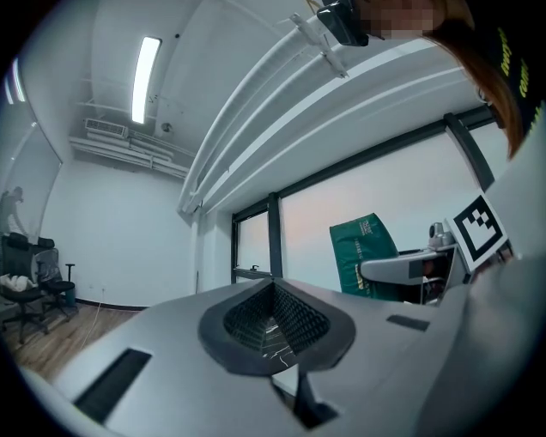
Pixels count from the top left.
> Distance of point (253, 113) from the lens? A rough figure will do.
The scene depth at point (253, 113) is 75 centimeters.
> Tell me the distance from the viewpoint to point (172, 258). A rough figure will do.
The distance from the camera to point (172, 258) is 212 centimeters.
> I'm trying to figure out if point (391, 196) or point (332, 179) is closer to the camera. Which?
Of point (391, 196) and point (332, 179), the lower depth value goes to point (391, 196).
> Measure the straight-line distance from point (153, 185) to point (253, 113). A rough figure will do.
In the real scene, point (153, 185) and point (253, 113) are separated by 266 centimeters, point to point.
